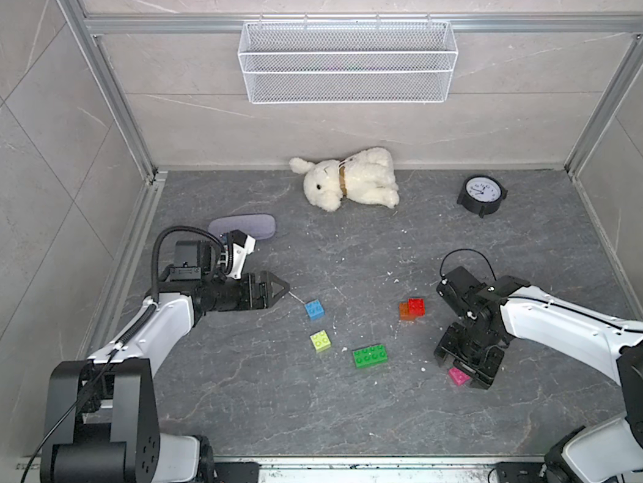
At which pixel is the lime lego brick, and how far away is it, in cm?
(321, 340), 90.1 cm
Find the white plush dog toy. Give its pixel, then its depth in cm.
(367, 174), 107.7 cm
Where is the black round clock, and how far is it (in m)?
(481, 195), 1.136 m
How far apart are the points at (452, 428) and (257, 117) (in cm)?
82.5
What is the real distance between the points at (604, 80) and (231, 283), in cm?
96.9
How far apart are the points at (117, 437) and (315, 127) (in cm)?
86.6
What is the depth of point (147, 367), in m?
0.46
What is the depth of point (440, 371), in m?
0.88
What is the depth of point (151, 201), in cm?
119.1
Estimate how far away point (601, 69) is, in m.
1.04
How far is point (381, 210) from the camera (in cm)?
113.8
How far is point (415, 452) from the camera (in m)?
0.79
